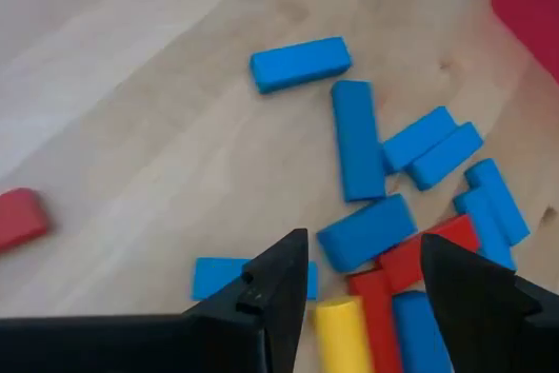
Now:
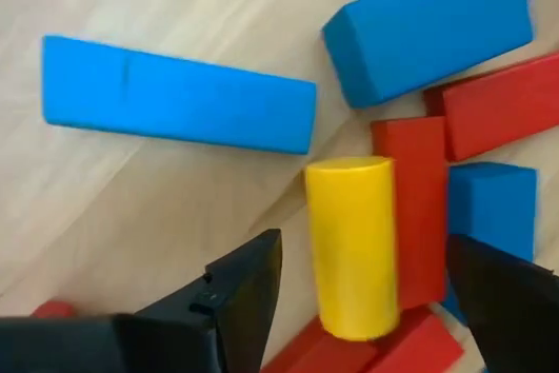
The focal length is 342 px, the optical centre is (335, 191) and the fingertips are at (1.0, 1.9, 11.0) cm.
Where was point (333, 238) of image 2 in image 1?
[333, 349]
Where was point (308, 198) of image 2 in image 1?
[317, 326]
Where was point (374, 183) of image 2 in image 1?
[352, 311]
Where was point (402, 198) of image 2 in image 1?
[369, 318]
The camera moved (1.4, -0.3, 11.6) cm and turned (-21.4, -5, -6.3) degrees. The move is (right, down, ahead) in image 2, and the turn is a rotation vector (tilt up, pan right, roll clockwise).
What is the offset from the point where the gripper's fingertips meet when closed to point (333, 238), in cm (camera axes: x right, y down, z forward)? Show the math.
Same point in image 1: (333, 349)
Lens distortion: small, but there's too little parallax to triangulate reliably
Estimated depth ~ 11.2 cm
Right of the camera = (x - centre x) * depth / focal length = (333 - 335) * 11.2 / 342 = -0.1 cm
Down from the camera = (y - centre y) * depth / focal length = (238 - 191) * 11.2 / 342 = 1.5 cm
Offset = (right, down, depth) - fingertips = (-0.1, 1.5, 11.2) - (1.0, 1.9, 11.0) = (-1.1, -0.4, 0.2) cm
Is that point where the fingertips would close? yes
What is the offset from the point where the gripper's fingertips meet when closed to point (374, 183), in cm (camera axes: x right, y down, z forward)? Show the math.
Same point in image 1: (352, 311)
Lens distortion: small
Without the rotation = (352, 311) rotated by (21.4, 5, 6.3) degrees = (375, 182)
Parallax in x = 375 - 374 = 1 px, too small to triangulate
Estimated depth ~ 10.7 cm
Right of the camera = (x - centre x) * depth / focal length = (374 - 335) * 10.7 / 342 = 1.2 cm
Down from the camera = (y - centre y) * depth / focal length = (183 - 191) * 10.7 / 342 = -0.3 cm
Offset = (right, down, depth) - fingertips = (1.2, -0.3, 10.7) - (1.0, 1.9, 11.0) = (0.2, -2.2, -0.3) cm
Is that point where the fingertips would close? no
